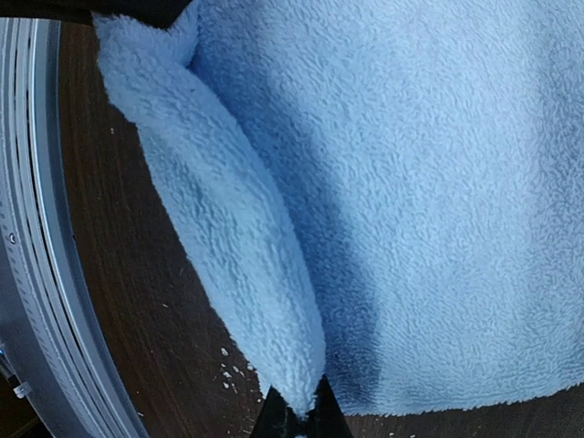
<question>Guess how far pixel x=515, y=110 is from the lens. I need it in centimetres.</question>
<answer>6.0 cm.</answer>
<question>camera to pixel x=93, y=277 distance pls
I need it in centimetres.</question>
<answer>15.4 cm.</answer>
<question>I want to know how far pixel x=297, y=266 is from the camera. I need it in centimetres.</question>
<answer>7.8 cm.</answer>
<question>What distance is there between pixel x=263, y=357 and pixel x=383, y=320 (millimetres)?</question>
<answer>36 mm.</answer>
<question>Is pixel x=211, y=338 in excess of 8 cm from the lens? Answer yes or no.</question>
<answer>Yes.</answer>
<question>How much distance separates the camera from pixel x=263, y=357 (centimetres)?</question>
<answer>7.6 cm.</answer>
